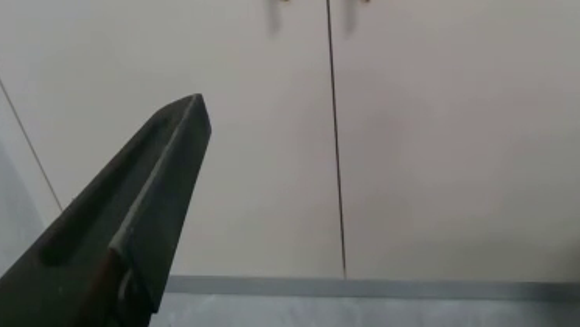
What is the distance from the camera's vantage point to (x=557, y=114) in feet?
1.729

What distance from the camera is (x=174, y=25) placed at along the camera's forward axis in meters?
0.535

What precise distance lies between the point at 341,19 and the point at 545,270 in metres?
0.455

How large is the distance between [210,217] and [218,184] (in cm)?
6.0

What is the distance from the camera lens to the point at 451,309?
0.792m

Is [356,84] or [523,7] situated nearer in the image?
[523,7]

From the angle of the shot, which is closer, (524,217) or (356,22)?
(356,22)

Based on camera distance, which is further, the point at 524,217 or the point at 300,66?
the point at 524,217

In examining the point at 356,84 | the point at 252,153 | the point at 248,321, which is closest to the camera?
the point at 356,84

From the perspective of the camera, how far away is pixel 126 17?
21.19 inches

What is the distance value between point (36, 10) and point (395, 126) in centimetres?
39.3

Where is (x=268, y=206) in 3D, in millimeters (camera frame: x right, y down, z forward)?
(-25, 54, 672)

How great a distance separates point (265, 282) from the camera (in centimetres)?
83.3

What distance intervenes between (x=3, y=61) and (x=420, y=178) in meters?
0.485

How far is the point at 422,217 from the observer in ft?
2.125

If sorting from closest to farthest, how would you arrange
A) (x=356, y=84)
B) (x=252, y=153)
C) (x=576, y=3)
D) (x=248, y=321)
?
(x=576, y=3), (x=356, y=84), (x=252, y=153), (x=248, y=321)

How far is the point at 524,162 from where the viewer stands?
57.1 centimetres

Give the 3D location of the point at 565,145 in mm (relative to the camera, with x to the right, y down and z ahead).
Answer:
(317, -20, 550)

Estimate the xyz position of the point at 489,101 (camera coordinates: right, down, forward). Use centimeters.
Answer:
(21.7, -6.7, 53.1)

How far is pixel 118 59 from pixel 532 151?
0.472 metres

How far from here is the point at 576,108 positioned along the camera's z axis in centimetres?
51.9

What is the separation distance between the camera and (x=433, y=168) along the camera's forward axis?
0.597 m

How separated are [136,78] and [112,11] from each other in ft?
0.250
